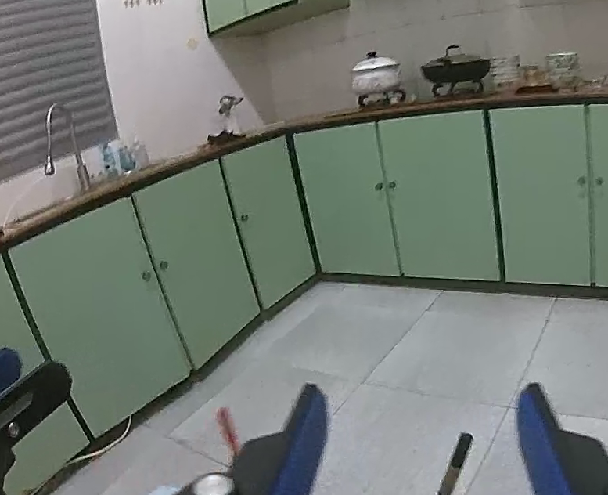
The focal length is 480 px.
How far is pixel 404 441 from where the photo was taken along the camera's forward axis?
1.210 metres

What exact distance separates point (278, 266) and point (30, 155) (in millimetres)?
1239

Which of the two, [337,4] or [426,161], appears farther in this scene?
[337,4]

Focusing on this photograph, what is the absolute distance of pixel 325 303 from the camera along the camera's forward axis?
2.169 meters

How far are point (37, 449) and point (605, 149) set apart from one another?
7.013ft

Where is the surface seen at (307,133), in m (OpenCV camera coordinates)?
(0.002, -0.512, 2.139)

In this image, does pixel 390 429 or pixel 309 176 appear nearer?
pixel 390 429

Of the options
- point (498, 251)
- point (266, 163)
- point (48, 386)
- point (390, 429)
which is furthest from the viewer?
point (266, 163)

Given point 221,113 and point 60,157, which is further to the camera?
point 221,113

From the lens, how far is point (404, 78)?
2.303m

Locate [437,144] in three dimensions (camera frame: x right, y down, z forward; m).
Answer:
(0.500, -0.400, 1.762)

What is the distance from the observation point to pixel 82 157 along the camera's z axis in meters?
1.986

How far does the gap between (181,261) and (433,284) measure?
106.3 cm

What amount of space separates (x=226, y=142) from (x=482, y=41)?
49.15 inches

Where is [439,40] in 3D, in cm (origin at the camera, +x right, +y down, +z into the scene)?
(60.7, -101.6, 211.4)

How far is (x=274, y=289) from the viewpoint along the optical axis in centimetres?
215.7

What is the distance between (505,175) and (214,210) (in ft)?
3.668

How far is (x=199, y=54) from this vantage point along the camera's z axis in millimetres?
2433

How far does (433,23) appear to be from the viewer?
2.100 metres

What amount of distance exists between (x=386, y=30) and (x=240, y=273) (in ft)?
4.613

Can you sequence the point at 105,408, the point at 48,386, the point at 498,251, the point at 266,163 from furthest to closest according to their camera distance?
the point at 266,163 > the point at 498,251 > the point at 105,408 > the point at 48,386

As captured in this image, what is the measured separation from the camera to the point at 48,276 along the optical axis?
1.369 meters

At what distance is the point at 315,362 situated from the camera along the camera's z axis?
67.96 inches
